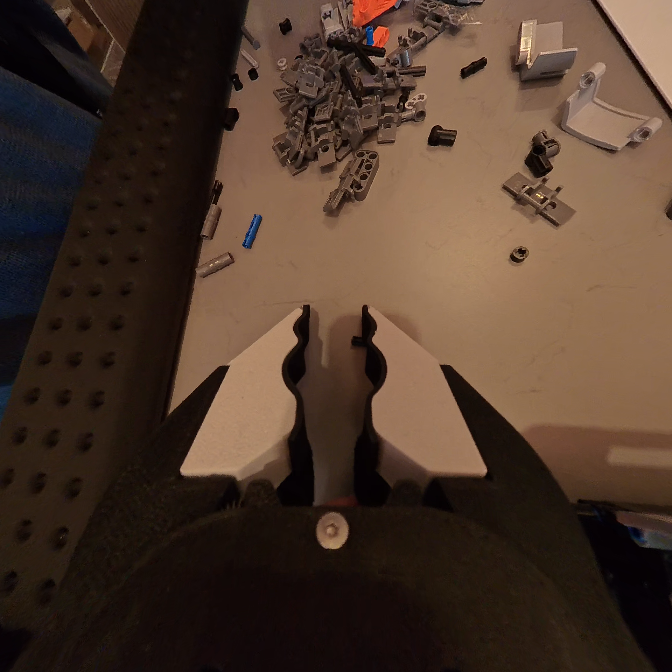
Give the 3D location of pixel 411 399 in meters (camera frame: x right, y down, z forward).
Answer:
(0.022, 0.018, 0.081)

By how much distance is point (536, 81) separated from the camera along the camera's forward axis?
176 millimetres

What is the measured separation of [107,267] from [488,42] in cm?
29.2

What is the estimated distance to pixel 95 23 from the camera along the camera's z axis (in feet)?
5.15

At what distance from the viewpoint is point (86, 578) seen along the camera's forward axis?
0.153 feet

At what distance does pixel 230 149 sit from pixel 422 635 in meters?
0.27

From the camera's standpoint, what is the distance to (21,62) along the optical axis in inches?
7.99

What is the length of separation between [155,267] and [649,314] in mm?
260

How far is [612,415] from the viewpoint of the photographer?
0.12 metres

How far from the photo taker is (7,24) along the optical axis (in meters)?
0.20

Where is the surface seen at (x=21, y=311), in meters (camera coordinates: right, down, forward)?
(-0.214, -0.017, 0.192)

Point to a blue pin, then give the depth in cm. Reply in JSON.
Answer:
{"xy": [251, 231], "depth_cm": 18.3}

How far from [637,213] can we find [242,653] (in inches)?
8.77

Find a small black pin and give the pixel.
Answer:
[358,341]

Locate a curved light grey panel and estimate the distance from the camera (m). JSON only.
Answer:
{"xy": [607, 120], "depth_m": 0.157}

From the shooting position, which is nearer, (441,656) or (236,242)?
(441,656)

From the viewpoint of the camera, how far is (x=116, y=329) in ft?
0.54

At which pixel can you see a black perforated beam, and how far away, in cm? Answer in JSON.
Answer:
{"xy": [120, 218], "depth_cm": 18.6}

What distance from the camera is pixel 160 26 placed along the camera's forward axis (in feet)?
0.78

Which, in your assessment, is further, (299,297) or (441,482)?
(299,297)

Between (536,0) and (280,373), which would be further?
(536,0)
